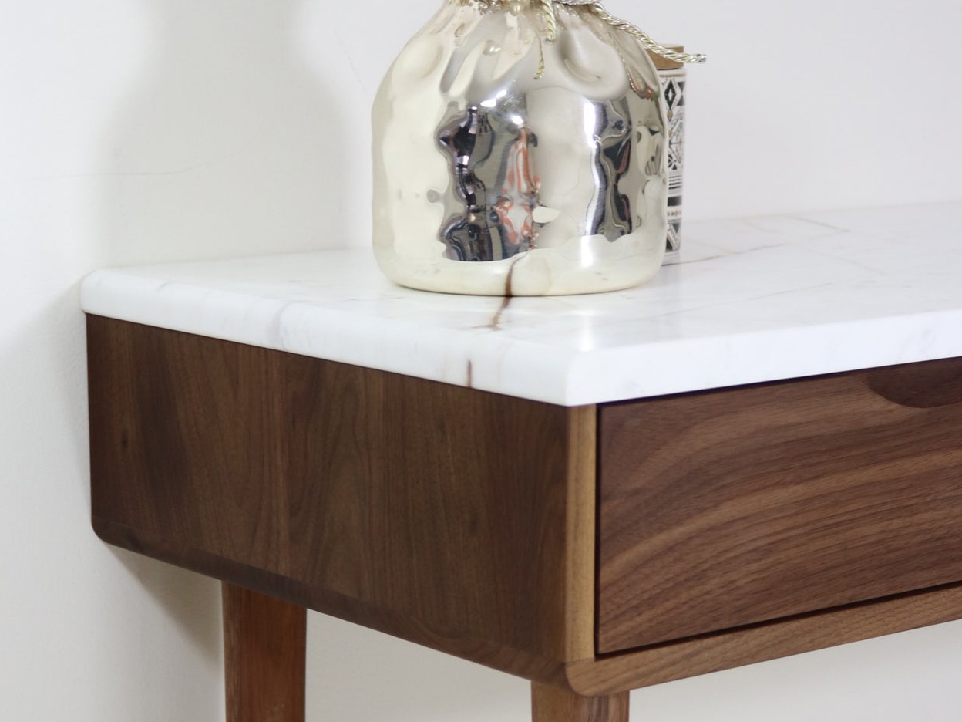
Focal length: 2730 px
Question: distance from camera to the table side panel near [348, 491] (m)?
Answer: The z-distance from the camera to the table side panel near [348, 491] is 1.50 meters.

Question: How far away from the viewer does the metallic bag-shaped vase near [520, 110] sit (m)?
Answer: The z-distance from the camera to the metallic bag-shaped vase near [520, 110] is 1.53 meters.

